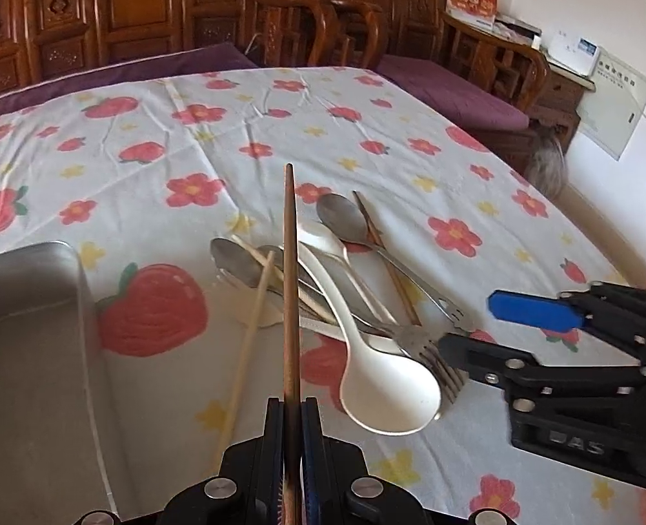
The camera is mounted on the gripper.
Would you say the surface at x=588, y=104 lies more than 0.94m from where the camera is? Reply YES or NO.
YES.

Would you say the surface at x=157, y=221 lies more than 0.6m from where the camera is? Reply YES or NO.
NO.

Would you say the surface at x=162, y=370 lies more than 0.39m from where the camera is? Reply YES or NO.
NO.

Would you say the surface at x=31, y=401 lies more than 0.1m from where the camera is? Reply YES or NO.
YES.

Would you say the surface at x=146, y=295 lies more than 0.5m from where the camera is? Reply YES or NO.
NO.

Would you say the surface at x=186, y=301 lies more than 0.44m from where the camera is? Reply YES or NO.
NO.

